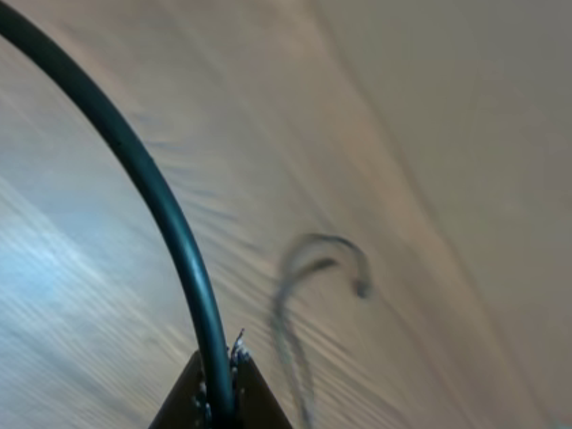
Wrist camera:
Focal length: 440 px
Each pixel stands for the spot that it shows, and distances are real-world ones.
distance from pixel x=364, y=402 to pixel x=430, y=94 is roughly 38.5 centimetres
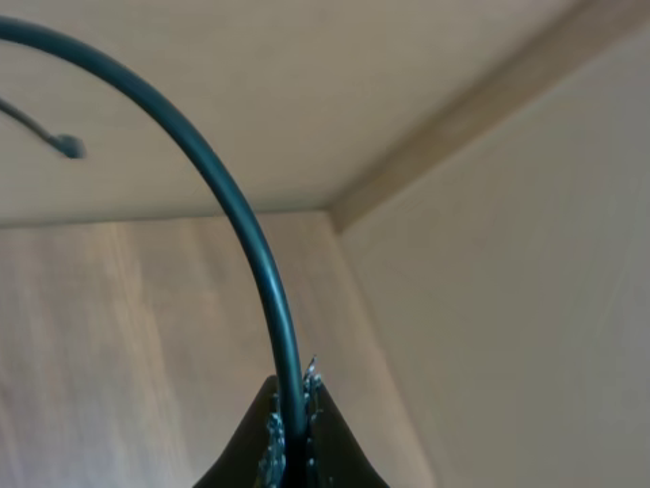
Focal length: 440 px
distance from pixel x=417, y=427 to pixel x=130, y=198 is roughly 56.6 centimetres
